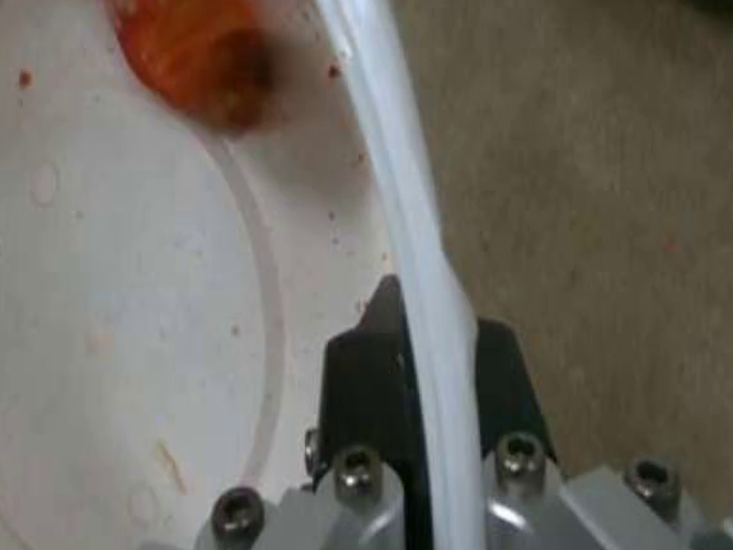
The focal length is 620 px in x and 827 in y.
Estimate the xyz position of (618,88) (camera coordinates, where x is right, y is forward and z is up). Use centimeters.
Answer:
(27.4, 67.3, 15.2)

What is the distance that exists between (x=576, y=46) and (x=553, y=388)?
0.955 feet

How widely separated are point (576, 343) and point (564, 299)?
0.131 ft

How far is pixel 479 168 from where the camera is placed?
0.740 metres

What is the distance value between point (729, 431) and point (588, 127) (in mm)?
280

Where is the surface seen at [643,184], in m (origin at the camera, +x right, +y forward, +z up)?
(0.299, 0.668, 0.073)

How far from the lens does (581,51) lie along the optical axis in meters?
0.685

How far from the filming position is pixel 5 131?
7.35 inches

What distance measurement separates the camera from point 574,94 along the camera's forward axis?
0.690 m

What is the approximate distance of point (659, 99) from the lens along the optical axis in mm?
659

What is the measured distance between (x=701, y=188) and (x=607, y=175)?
93mm

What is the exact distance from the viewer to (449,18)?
74.2 centimetres

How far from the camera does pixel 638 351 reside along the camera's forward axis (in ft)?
2.220

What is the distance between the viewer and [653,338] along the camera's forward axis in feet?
2.199
